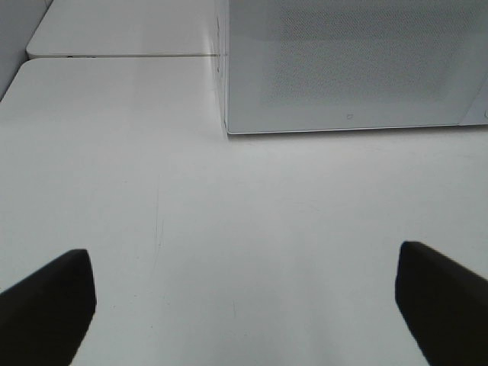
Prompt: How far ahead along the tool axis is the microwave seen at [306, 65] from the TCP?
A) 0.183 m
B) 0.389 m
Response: B

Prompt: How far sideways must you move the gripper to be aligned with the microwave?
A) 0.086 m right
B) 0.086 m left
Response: A

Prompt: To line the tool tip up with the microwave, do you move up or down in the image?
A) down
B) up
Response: B

